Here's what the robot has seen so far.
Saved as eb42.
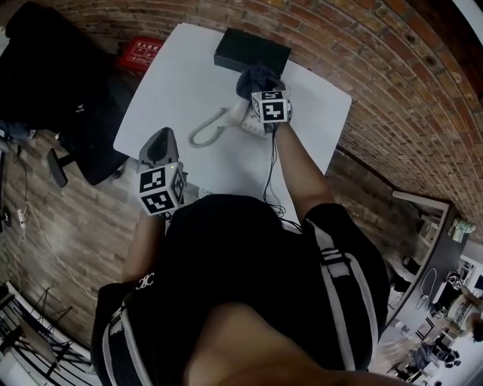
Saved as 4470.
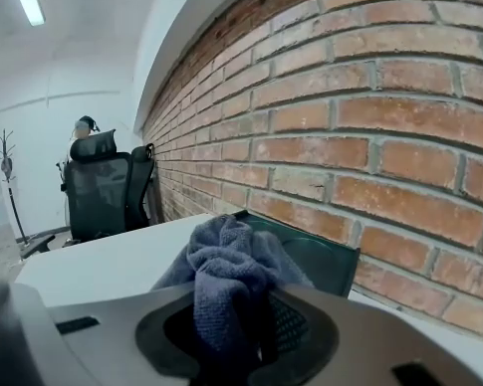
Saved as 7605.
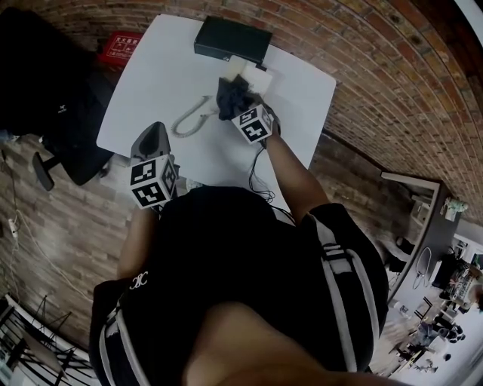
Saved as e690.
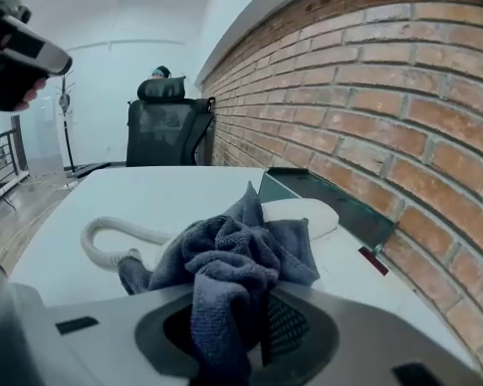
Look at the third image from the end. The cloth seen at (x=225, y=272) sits 0.075 m from the camera.
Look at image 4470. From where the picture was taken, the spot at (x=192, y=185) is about 0.649 m away.
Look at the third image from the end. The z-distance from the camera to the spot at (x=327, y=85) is 0.195 m.
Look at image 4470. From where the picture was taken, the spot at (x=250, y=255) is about 0.094 m away.
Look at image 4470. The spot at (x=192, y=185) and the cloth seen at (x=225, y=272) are 0.615 m apart.
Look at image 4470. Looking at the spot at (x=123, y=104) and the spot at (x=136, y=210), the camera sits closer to the spot at (x=136, y=210).
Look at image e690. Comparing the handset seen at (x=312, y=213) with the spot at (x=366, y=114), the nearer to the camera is the handset seen at (x=312, y=213).
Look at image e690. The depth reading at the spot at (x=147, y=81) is 0.772 m.
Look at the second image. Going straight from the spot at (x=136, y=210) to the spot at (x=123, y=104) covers 2.127 m.
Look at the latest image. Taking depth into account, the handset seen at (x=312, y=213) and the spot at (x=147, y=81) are 1.205 m apart.
